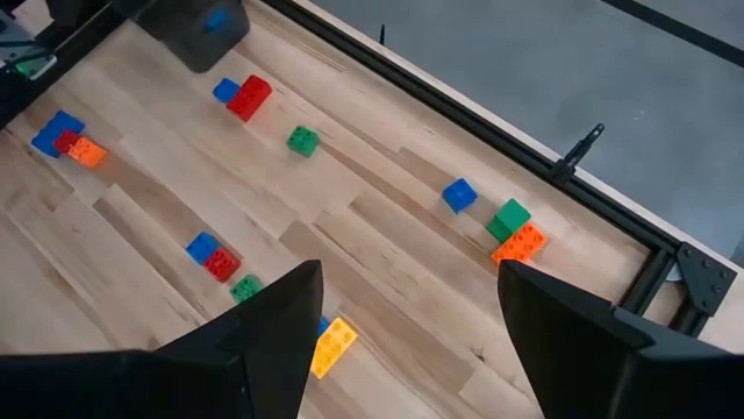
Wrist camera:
Prompt: Is the blue block at [205, 243] less or more of a hazard to an arm working on the right side of the view than to one on the left?
Response: Less.

Prompt: If something struck the blue block at [205, 243] on its right as seen in the photo, would the blue block at [205, 243] move toward the middle or the edge of the frame?
Response: The edge.

